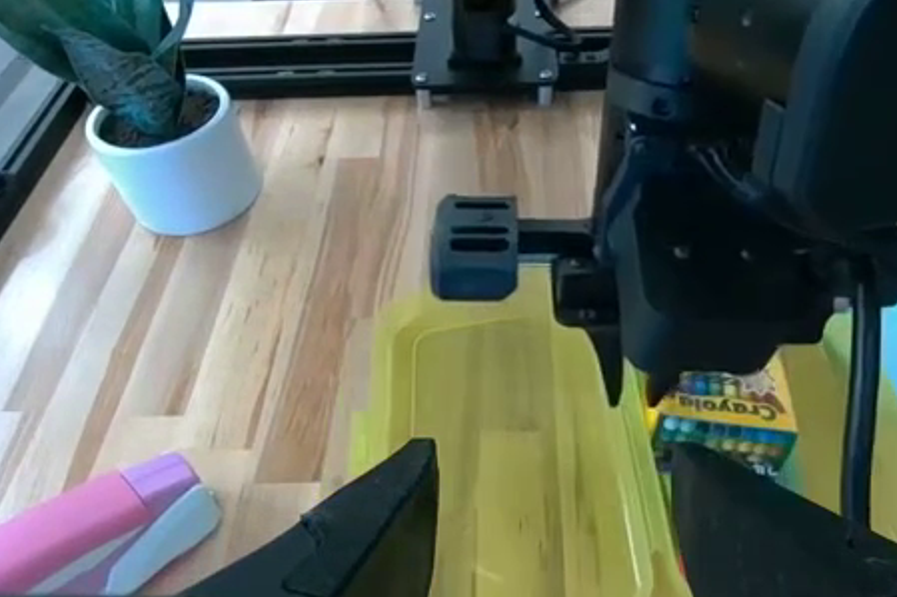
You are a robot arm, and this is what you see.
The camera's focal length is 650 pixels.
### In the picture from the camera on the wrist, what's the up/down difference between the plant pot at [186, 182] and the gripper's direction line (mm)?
20 millimetres up.

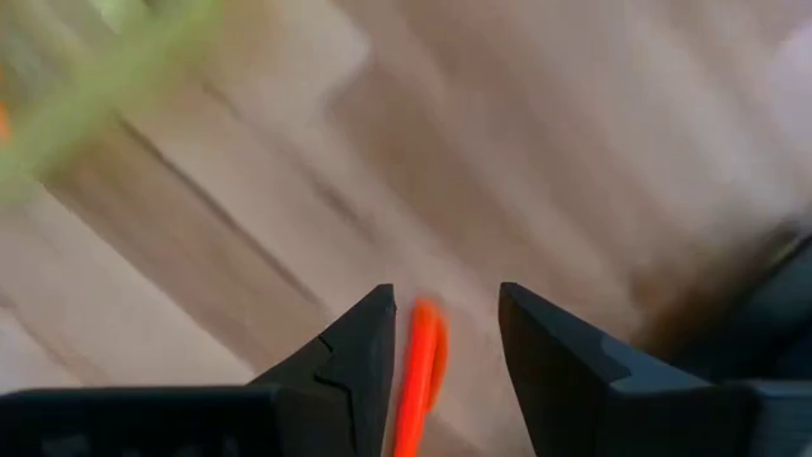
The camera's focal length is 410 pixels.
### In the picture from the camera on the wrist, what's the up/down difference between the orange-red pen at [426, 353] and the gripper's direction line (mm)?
63 millimetres down.

